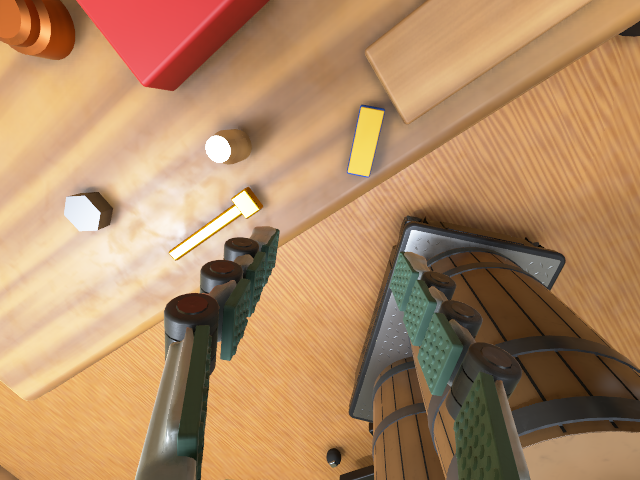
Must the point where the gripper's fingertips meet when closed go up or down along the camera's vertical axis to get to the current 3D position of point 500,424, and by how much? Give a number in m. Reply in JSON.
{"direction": "down", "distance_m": 0.026}

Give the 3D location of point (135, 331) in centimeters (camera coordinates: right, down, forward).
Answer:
(-24.3, 12.0, 40.2)

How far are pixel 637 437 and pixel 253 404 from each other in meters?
1.425

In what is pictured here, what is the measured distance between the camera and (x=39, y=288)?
1.286 ft

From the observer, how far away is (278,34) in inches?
10.17

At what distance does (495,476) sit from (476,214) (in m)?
1.088

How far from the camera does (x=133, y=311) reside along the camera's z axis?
15.26 inches

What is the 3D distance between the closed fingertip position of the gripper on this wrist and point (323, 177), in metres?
0.168

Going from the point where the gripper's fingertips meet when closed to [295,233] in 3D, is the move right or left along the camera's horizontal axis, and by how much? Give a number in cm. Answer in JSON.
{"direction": "left", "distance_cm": 3.4}

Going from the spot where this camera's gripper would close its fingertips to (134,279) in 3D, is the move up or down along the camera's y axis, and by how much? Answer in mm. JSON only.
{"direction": "down", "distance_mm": 31}

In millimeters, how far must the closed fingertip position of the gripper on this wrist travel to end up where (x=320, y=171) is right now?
169

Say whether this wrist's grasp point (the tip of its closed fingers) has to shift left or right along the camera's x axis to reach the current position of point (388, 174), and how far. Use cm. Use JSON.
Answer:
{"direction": "right", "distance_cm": 5.8}

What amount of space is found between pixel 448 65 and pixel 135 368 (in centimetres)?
176.2

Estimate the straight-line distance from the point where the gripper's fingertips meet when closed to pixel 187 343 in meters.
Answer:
0.084

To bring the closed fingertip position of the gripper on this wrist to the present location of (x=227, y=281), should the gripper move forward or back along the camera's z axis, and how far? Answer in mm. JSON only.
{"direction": "back", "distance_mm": 43}

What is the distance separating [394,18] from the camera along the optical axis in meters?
0.245

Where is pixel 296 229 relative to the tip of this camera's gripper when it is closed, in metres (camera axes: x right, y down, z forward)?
(-0.033, -0.027, 0.174)

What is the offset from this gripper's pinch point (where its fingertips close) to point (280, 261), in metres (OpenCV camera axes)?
(-0.160, 0.066, 1.025)

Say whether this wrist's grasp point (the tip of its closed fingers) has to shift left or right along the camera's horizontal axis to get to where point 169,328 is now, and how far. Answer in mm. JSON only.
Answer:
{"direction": "left", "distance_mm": 49}

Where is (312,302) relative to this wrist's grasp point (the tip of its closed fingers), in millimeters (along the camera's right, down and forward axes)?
(-38, 235, 1076)
